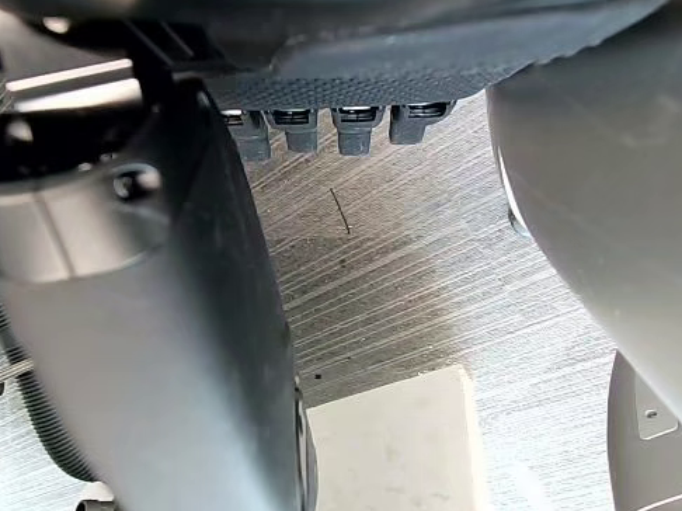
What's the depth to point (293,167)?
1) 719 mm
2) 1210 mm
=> 1
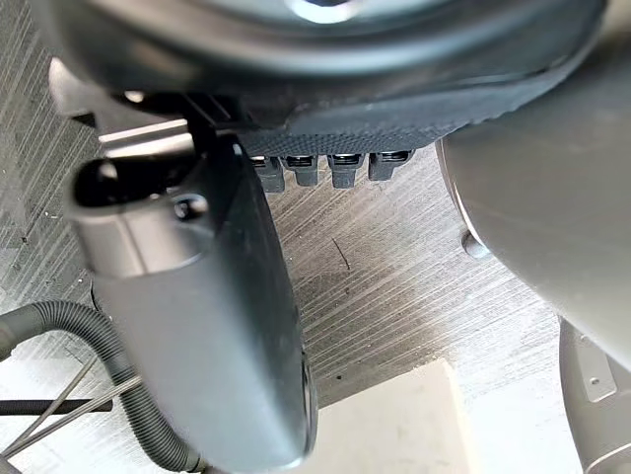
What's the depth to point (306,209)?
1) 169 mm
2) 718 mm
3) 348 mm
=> 2
